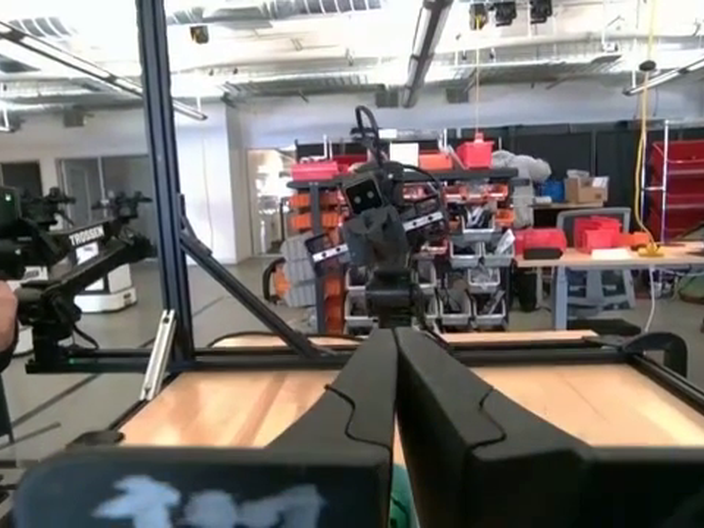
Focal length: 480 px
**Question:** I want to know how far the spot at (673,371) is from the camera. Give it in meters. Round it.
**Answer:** 0.7

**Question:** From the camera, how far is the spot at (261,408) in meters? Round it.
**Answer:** 0.6

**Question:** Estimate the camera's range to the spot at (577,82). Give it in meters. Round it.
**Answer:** 4.7

